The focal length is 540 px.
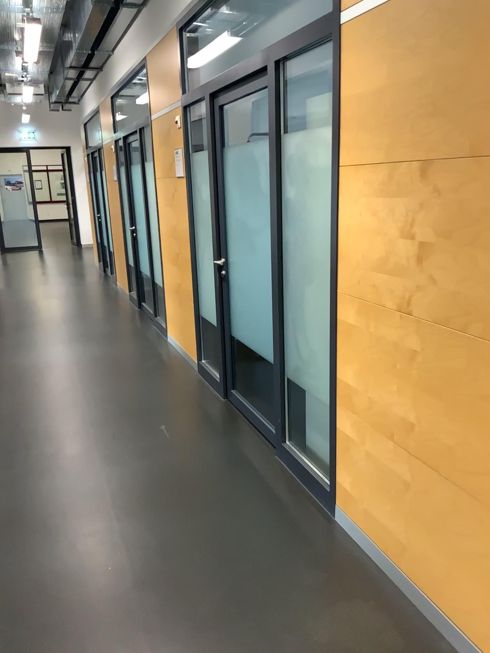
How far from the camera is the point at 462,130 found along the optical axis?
1.51m

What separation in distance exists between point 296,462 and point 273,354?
1.95ft

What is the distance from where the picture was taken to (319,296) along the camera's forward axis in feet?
8.01

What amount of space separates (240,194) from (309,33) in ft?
7.19

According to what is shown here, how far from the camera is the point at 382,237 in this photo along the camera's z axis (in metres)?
1.92

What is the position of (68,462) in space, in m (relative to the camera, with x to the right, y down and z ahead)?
(-0.99, 0.81, 3.07)

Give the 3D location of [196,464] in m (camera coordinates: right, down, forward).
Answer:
(-0.26, 0.80, 3.01)

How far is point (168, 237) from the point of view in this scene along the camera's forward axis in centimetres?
467

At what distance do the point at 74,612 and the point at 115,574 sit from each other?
22cm

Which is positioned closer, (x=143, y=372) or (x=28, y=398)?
(x=28, y=398)

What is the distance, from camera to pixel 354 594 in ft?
6.71

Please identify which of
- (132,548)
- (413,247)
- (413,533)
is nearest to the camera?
(413,247)

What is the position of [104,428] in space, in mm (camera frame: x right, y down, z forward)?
(-888, 697, 3459)

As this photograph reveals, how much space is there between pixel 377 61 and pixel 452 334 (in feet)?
3.11

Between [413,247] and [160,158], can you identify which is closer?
[413,247]

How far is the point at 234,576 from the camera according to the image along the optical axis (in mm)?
2150

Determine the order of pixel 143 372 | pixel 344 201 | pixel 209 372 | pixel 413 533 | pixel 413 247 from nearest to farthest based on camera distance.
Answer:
1. pixel 413 247
2. pixel 413 533
3. pixel 344 201
4. pixel 209 372
5. pixel 143 372

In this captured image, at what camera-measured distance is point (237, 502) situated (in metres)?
2.65

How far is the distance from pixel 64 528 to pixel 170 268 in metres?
2.67

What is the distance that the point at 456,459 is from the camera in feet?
5.59

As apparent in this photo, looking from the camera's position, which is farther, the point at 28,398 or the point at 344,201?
the point at 28,398

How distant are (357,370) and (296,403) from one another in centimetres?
74

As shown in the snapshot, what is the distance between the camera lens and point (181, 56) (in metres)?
4.03
